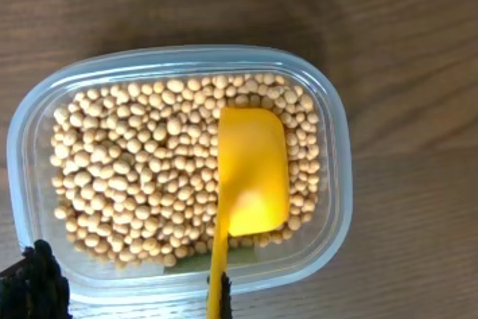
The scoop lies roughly 11.9 cm from the fingertips.
